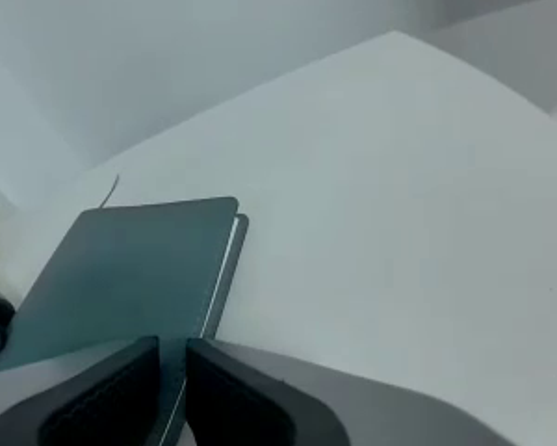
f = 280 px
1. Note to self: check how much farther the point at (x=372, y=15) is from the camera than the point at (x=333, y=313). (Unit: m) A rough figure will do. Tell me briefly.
The point at (x=372, y=15) is farther by 0.28 m.
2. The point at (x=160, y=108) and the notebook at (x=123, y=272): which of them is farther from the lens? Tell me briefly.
The point at (x=160, y=108) is further.
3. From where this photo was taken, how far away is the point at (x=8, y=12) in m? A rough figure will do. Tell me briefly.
Looks like 0.21 m.
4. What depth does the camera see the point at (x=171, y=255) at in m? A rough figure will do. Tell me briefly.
Maybe 0.14 m.
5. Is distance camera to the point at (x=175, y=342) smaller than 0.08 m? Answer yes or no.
No
